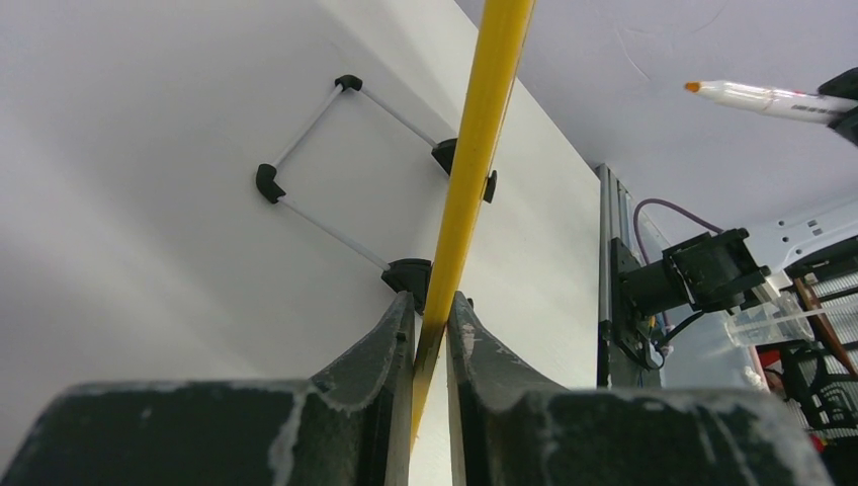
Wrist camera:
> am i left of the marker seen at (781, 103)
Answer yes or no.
yes
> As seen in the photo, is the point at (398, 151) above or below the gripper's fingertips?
above
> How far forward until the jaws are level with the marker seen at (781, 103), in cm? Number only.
6.0
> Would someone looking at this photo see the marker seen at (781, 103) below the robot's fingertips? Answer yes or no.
no
